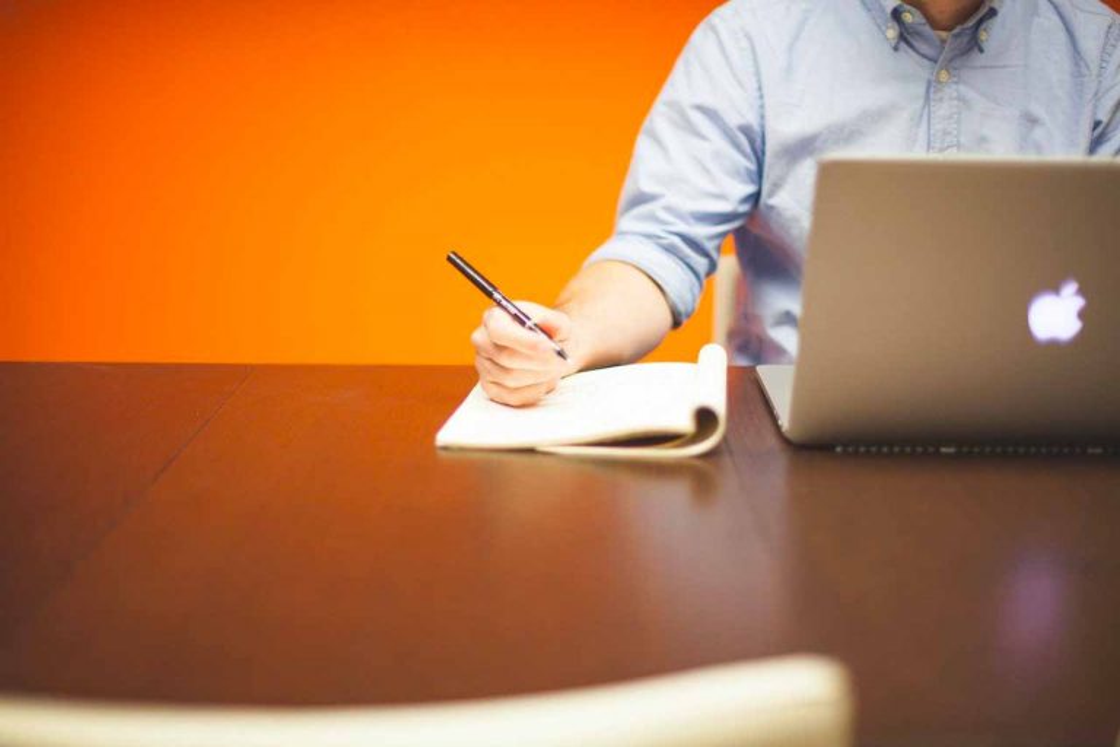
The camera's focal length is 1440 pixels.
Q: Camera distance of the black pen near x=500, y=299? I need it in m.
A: 1.178 m
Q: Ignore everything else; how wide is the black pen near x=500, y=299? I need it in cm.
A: 1.0 cm
